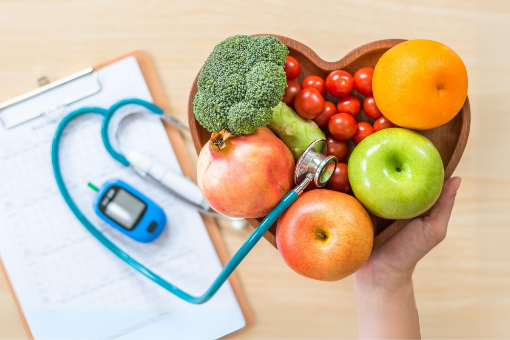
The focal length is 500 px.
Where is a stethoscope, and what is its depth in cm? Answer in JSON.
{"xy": [302, 178], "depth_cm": 43.2}
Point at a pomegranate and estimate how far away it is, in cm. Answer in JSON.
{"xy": [245, 172], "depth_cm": 40.4}
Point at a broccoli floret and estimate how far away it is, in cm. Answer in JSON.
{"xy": [241, 84], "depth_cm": 41.1}
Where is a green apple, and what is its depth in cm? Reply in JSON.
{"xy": [396, 173], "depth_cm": 41.8}
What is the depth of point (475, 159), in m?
0.540
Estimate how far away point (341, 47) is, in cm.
53.5
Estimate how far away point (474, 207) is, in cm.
54.2
